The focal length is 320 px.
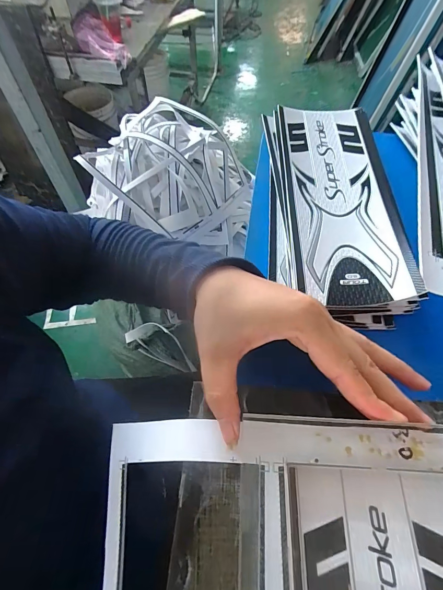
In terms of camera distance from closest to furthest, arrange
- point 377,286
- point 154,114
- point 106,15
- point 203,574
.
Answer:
1. point 203,574
2. point 377,286
3. point 154,114
4. point 106,15

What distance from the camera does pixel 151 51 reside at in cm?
210.5

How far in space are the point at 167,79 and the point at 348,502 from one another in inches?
110.82

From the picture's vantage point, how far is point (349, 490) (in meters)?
0.182

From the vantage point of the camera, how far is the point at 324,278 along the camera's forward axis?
0.262 metres

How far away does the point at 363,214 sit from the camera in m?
0.301

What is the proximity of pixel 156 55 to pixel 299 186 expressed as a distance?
2.454 metres

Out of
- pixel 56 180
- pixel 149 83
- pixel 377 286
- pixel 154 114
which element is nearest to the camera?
pixel 377 286

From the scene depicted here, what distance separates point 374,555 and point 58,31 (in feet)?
5.676

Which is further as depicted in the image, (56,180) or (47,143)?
(56,180)

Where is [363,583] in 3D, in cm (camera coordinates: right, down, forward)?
(7.2, 14.5, 16.1)

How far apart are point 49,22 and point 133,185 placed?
1.104 m

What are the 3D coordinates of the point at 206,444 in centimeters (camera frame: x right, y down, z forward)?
(-0.9, 9.3, 19.9)

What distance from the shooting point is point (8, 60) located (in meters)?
0.673

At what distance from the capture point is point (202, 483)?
192mm

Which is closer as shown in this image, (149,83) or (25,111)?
(25,111)

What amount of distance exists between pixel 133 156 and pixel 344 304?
1.920 feet

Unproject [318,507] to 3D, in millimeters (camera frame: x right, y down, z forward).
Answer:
(54, 118, 179)

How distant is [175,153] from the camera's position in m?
0.606

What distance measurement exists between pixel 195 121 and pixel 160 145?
0.397 ft

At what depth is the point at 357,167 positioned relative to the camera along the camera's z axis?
33.1 cm

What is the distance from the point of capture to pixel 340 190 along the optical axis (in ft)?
1.035

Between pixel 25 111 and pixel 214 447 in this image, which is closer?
pixel 214 447
